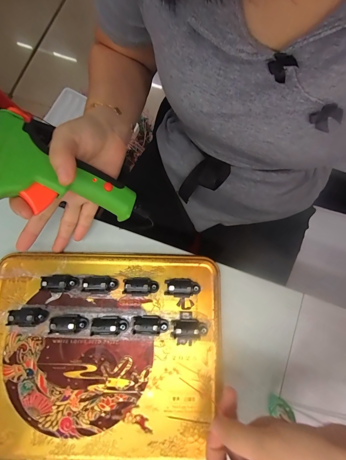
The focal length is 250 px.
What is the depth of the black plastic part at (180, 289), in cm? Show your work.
Endpoints: (166, 288), (200, 288)
Real size ≈ 3.5 cm
Apparent size = 200 - 166 = 34 px
Distance = focal length * real size / apparent size = 250 * 3.5 / 34 = 25.7 cm
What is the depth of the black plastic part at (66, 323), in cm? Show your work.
Endpoints: (49, 324), (88, 324)
Real size ≈ 3.8 cm
Apparent size = 88 - 49 = 39 px
Distance = focal length * real size / apparent size = 250 * 3.8 / 39 = 24.4 cm
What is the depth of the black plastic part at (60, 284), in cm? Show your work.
Endpoints: (40, 283), (79, 283)
Real size ≈ 4.0 cm
Apparent size = 79 - 40 = 39 px
Distance = focal length * real size / apparent size = 250 * 4.0 / 39 = 25.6 cm
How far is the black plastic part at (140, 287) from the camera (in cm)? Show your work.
Endpoints: (123, 286), (159, 286)
Real size ≈ 3.6 cm
Apparent size = 159 - 123 = 36 px
Distance = focal length * real size / apparent size = 250 * 3.6 / 36 = 25.0 cm
